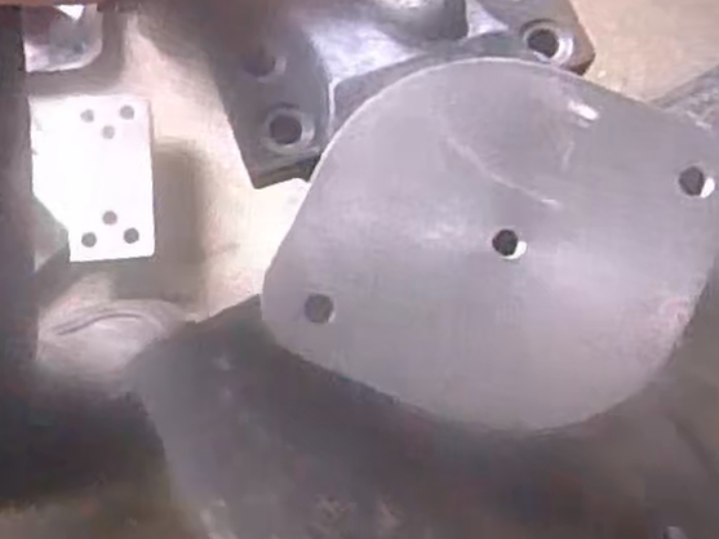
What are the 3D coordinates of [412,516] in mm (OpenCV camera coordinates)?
(20, 98, 407)

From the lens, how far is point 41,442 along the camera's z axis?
26.05 inches

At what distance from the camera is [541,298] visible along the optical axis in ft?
1.188

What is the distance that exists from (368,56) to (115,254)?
1.295 ft

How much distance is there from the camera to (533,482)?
414mm

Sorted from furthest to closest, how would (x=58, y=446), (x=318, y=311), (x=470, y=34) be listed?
(x=58, y=446), (x=470, y=34), (x=318, y=311)

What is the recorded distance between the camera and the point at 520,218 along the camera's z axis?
0.371m

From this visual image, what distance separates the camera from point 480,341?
1.165ft

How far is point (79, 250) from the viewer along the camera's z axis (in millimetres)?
735

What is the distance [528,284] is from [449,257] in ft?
0.093

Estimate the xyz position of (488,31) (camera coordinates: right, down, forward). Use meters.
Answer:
(0.048, -0.091, 0.399)

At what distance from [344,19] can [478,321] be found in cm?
13.7

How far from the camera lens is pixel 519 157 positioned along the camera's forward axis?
0.378 metres

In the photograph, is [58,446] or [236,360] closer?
[236,360]

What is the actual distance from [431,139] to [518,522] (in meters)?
0.153

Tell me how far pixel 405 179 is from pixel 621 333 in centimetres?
9.1

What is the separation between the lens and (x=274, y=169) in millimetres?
404

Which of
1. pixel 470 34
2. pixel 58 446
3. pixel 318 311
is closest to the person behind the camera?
pixel 318 311

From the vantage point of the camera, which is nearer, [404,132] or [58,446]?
[404,132]

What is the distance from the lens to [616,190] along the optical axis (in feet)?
1.236

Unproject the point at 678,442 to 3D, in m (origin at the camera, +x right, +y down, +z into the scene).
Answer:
(0.125, 0.069, 0.425)

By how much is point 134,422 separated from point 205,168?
0.238 metres

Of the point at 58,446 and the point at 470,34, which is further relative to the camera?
the point at 58,446
